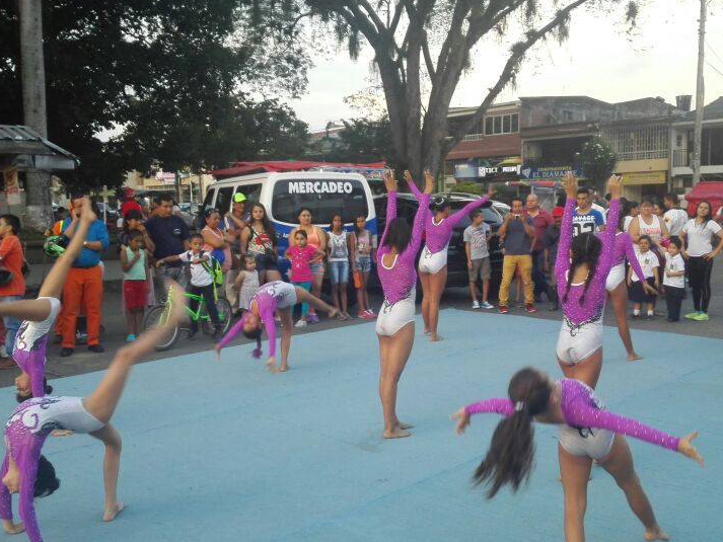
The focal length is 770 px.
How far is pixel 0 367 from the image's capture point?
335 inches

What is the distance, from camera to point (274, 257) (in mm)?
10371

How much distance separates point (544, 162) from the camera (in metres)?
43.2

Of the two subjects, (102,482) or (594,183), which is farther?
(594,183)

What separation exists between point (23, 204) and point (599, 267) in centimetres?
1992

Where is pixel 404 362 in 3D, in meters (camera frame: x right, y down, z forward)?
(0.32, 0.69, 5.79)

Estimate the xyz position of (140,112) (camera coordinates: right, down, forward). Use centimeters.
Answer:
(-573, -410, 1995)

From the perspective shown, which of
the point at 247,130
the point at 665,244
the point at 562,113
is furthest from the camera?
the point at 562,113

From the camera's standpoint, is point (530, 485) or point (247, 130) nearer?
point (530, 485)

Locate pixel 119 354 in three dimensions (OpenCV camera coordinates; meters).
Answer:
(-1.32, 0.45, 4.18)

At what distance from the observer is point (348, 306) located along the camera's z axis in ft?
39.8

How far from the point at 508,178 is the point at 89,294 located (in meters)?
34.6

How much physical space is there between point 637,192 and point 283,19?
2703cm

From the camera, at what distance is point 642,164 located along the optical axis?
4033 cm

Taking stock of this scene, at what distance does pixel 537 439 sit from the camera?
223 inches

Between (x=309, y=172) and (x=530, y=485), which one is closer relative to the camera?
(x=530, y=485)

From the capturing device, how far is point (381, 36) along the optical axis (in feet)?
67.6

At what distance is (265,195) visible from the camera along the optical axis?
11.4m

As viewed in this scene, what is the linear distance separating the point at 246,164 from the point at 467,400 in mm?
10135

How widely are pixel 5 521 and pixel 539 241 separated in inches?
375

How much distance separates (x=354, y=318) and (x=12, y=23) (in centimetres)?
1225

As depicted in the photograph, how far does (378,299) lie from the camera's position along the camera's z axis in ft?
45.2

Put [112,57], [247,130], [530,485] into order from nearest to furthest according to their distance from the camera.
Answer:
[530,485] < [112,57] < [247,130]
